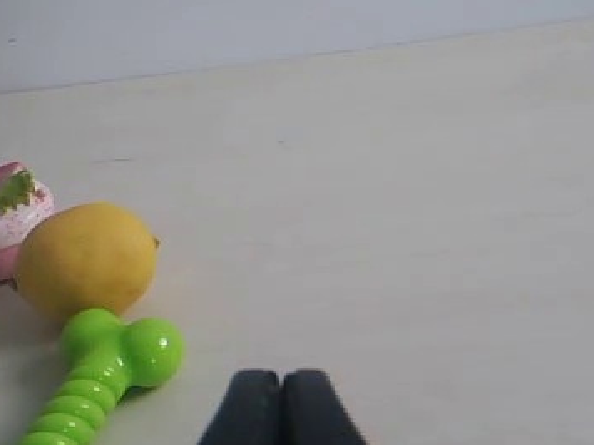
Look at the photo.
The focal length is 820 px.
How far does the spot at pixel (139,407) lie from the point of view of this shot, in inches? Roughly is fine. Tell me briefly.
Seen from the camera, the spot at pixel (139,407) lies at a depth of 14 in.

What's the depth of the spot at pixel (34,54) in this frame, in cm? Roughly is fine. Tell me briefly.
The spot at pixel (34,54) appears at a camera distance of 65 cm.

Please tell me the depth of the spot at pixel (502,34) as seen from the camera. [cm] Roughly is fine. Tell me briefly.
Measured from the camera, the spot at pixel (502,34) is 70 cm away.

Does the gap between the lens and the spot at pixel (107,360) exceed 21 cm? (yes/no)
Yes.

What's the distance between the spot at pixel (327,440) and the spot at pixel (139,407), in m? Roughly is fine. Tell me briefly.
The distance from the spot at pixel (327,440) to the spot at pixel (139,407) is 0.29 m.

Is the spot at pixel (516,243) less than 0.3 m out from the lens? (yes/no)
No.

